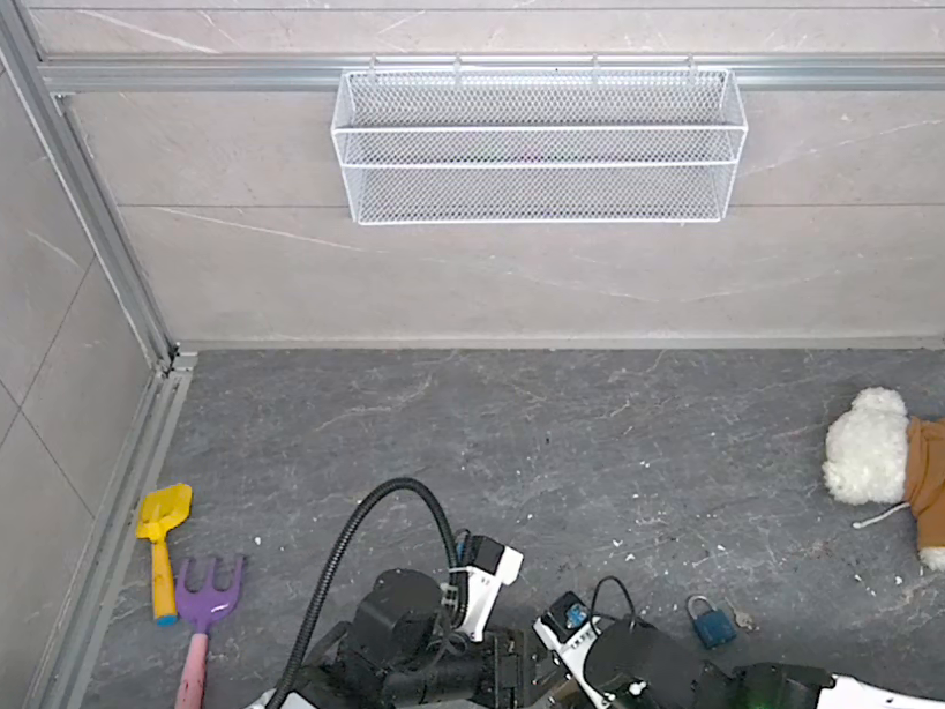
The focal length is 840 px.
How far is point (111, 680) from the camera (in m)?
0.919
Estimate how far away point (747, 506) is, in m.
1.060
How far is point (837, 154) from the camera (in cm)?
103.8
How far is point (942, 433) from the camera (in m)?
1.012
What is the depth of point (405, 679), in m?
0.700
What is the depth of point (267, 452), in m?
1.119
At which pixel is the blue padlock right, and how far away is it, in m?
(715, 628), 0.945 m
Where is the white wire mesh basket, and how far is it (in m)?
(680, 166), 1.013 m
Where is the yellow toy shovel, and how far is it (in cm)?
(165, 509), 103.3 cm
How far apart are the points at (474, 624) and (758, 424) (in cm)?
56.5
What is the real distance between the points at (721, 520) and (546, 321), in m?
0.394
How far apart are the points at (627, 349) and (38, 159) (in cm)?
78.6
